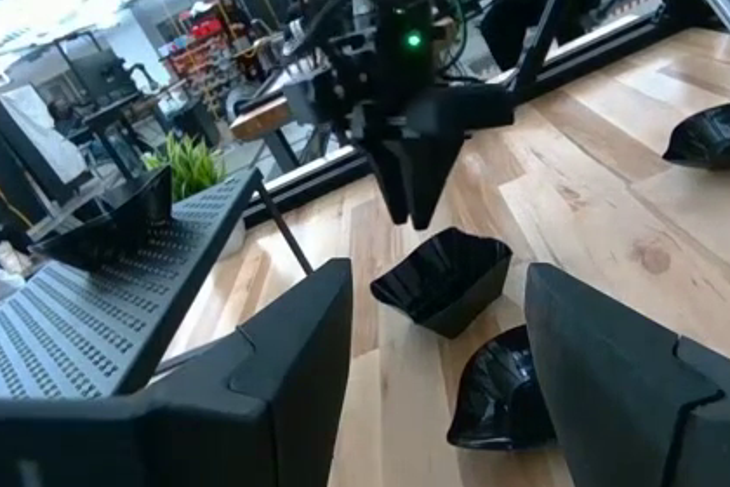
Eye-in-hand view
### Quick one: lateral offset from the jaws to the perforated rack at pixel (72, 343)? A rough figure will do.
0.20 m left

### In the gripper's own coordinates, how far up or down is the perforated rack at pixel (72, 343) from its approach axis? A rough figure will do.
0.14 m down

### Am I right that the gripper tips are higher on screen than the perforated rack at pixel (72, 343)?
yes

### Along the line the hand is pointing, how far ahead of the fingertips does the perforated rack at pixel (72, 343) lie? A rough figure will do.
0.18 m

